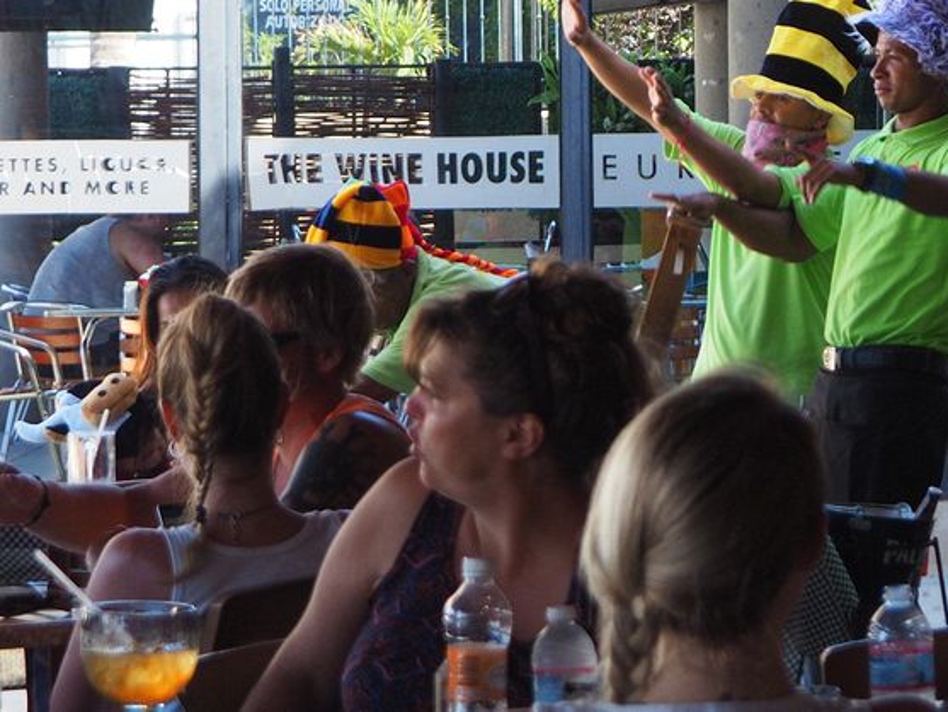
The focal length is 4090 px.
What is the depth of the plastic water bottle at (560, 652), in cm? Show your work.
Edge pixels: (561, 605), (567, 704)
True size: about 11.4 cm
Size in the image = sqrt((567 - 561)^2 + (704 - 605)^2) = 99 px
Distance from the camera = focal length * true size / size in the image = 4090 * 11.4 / 99 = 471.0 cm
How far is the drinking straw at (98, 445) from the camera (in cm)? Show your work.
Edge pixels: (103, 406), (103, 483)
True size: about 14.8 cm
Size in the image = 483 - 406 = 77 px
Distance from the camera = focal length * true size / size in the image = 4090 * 14.8 / 77 = 786.1 cm
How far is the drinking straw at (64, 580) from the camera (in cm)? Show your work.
Edge pixels: (34, 549), (93, 611)
True size: about 11.1 cm
Size in the image = sqrt((93 - 34)^2 + (611 - 549)^2) = 86 px
Distance from the camera = focal length * true size / size in the image = 4090 * 11.1 / 86 = 527.9 cm
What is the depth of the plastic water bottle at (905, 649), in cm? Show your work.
Edge pixels: (898, 585), (902, 695)
True size: about 12.9 cm
Size in the image = sqrt((902 - 898)^2 + (695 - 585)^2) = 110 px
Distance from the camera = focal length * true size / size in the image = 4090 * 12.9 / 110 = 479.6 cm
